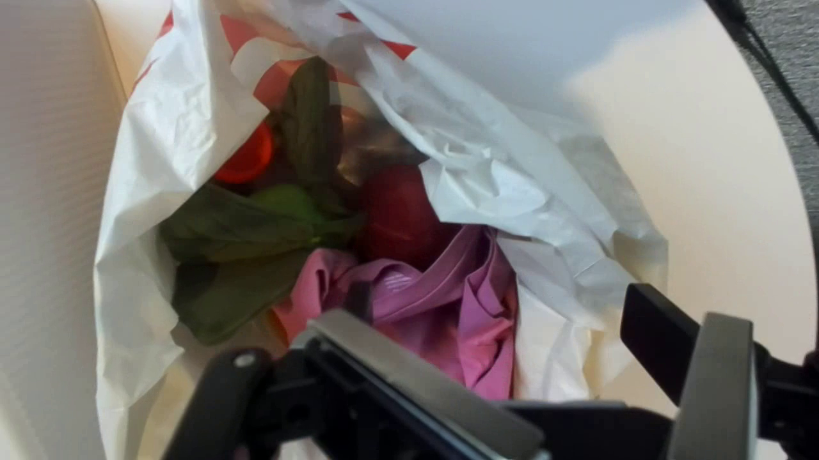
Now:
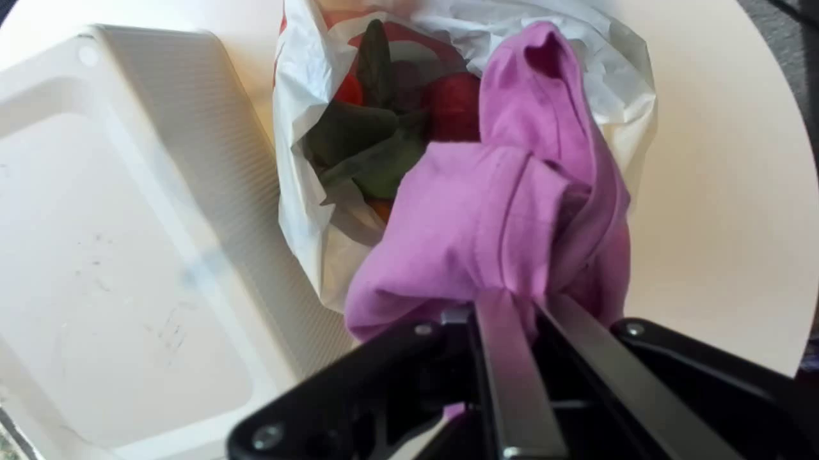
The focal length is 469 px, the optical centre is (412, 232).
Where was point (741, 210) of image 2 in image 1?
hidden
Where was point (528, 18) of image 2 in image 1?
[509, 127]
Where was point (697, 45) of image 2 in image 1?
[713, 205]
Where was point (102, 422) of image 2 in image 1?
out of view
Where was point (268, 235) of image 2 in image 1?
[70, 309]
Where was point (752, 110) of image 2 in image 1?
[748, 297]
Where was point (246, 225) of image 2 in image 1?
[22, 304]
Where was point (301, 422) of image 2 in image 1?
on the gripper
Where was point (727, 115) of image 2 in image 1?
[717, 294]
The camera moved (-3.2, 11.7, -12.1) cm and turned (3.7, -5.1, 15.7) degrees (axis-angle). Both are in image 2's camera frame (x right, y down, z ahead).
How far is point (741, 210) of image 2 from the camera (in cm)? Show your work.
In image 1: hidden, so can't triangulate
Depth ≈ 50.1 cm
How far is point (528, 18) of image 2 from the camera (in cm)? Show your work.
In image 1: (509, 127)
Lens distortion: small
With the camera's turn undone = (509, 127) rotated by (-3.7, 5.1, -15.7) degrees = (523, 128)
Disparity in y = 128 - 18 = 110 px
Pixels from centre = 128 - 232 = -104 px
Depth = (focal length * move down - pixels from centre * move ahead) / disparity = (469 * 11.7 - (-104) * (-12.1)) / 110 = (5487.3 - 1258.4) / 110 = 4228.9 / 110 = 38.4 cm
